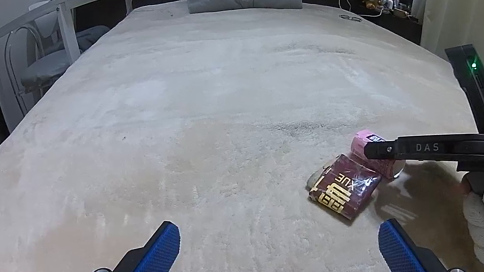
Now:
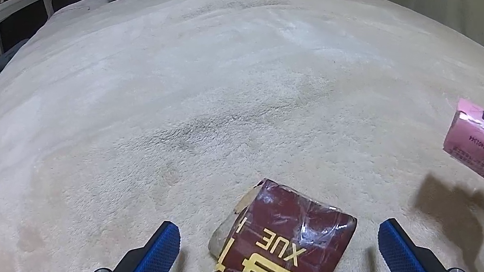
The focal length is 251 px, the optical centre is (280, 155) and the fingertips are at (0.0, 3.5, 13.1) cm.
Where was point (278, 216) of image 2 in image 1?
[346, 169]
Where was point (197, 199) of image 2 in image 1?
[300, 161]
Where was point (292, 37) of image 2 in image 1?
[355, 82]
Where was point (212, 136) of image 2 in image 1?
[309, 133]
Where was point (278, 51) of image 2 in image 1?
[347, 91]
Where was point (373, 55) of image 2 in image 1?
[409, 104]
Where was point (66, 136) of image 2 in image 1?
[208, 112]
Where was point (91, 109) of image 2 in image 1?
[222, 100]
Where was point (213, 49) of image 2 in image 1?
[303, 81]
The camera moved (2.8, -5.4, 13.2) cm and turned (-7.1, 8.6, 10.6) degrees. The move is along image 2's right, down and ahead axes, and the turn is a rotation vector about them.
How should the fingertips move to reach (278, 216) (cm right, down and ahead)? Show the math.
Match in image 1: (346, 169)
Lens distortion: small
Corrected for the turn = (346, 169) rotated by (7.1, -8.6, -10.6) degrees = (306, 129)
Disparity in y = 129 - 216 = -87 px
Pixels from centre = 129 - 155 = -26 px
Depth = (focal length * move down - pixels from centre * move ahead) / disparity = (251 * (-5.4) - (-26) * 13.2) / (-87) = (-1355.4 - (-343.2)) / (-87) = -1012.2 / (-87) = 11.6 cm
Right of the camera = (x - centre x) * depth / focal length = (278 - 280) * 11.6 / 251 = -0.1 cm
Down from the camera = (y - centre y) * depth / focal length = (216 - 155) * 11.6 / 251 = 2.8 cm
From the fingertips = (right, down, depth) - fingertips = (-0.1, 2.8, 11.6) - (0.0, 3.5, 13.1) = (-0.1, -0.7, -1.5) cm
Between the fingers? yes
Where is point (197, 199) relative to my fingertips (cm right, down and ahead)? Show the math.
Match in image 1: (300, 161)
Lens distortion: small
Corrected for the turn = (300, 161) rotated by (7.1, -8.6, -10.6) degrees = (260, 130)
Disparity in y = 130 - 199 = -69 px
Pixels from centre = 130 - 155 = -25 px
Depth = (focal length * move down - pixels from centre * move ahead) / disparity = (251 * (-5.4) - (-25) * 13.2) / (-69) = (-1355.4 - (-330)) / (-69) = -1025.4 / (-69) = 14.9 cm
Right of the camera ≈ -5.2 cm
Down from the camera ≈ 2.7 cm
From the fingertips = (right, down, depth) - fingertips = (-5.2, 2.7, 14.9) - (0.0, 3.5, 13.1) = (-5.2, -0.8, 1.8) cm
Between the fingers? no
